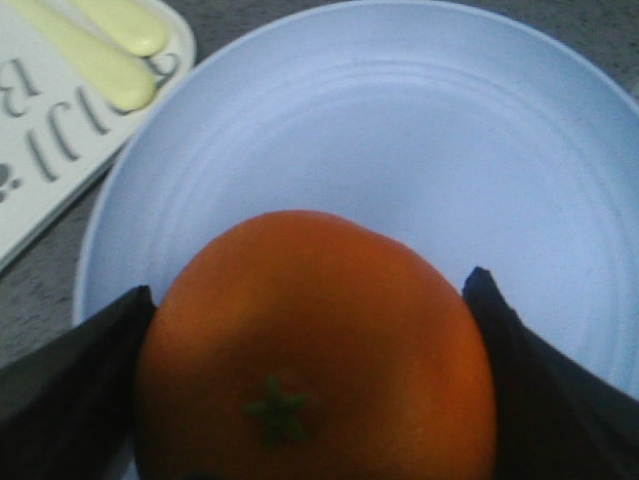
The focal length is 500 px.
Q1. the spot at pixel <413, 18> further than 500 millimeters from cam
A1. nope

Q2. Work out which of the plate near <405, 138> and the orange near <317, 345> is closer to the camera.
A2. the orange

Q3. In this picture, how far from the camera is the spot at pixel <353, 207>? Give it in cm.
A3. 21.0 centimeters

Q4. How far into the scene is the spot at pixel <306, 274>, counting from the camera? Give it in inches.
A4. 3.4 inches

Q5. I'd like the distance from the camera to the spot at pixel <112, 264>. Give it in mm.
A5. 185 millimeters

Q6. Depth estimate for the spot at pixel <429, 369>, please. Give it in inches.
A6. 3.3 inches

